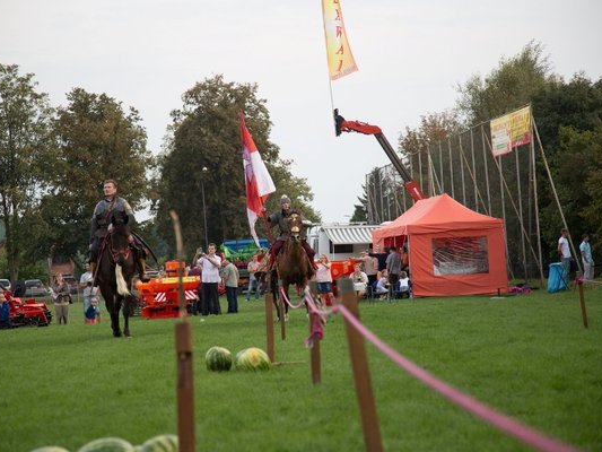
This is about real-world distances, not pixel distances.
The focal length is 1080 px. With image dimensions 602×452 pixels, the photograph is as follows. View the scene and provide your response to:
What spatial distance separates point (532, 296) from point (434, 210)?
648cm

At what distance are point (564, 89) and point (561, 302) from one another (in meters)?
40.4

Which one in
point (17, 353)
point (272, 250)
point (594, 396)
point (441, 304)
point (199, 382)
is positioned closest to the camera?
point (594, 396)

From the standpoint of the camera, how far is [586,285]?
3799cm

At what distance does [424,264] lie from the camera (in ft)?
122

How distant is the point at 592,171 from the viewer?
1991 inches

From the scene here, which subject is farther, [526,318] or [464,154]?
[464,154]

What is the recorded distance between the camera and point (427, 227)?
36.8 metres

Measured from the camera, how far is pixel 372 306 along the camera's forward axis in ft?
104

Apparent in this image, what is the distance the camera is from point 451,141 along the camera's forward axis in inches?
1963

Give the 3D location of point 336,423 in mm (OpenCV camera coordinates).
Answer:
(294, 1656, 9083)

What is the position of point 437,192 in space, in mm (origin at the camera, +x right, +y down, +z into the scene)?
(6899, -1682, 54665)

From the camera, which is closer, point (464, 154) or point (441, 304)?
point (441, 304)

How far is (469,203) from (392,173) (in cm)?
853

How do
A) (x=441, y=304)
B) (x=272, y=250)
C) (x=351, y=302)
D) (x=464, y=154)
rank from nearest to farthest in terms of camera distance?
(x=351, y=302) → (x=272, y=250) → (x=441, y=304) → (x=464, y=154)

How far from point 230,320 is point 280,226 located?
14.9 feet

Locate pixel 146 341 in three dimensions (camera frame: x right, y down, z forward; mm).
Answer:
(-2913, 2179, 20305)

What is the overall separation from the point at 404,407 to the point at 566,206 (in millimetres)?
48472

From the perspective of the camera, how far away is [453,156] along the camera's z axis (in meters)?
50.8

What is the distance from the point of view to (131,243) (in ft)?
71.3

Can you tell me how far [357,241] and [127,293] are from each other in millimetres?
31921

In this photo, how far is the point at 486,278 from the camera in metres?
37.0

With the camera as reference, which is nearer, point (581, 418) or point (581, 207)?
point (581, 418)
